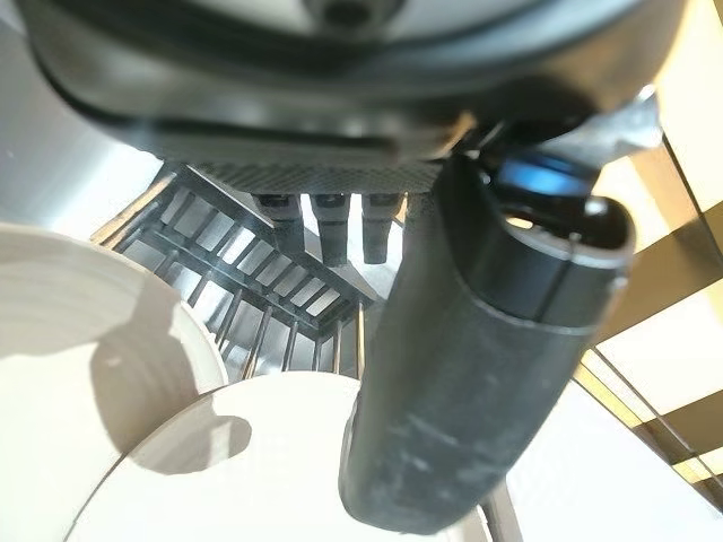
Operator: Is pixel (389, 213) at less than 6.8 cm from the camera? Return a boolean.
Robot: False
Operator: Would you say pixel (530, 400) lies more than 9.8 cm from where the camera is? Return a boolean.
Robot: False
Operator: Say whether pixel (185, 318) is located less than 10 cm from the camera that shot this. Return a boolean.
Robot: False
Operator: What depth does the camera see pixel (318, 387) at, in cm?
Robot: 19.9
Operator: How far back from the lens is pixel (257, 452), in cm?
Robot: 17.7
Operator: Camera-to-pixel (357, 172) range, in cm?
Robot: 7.2
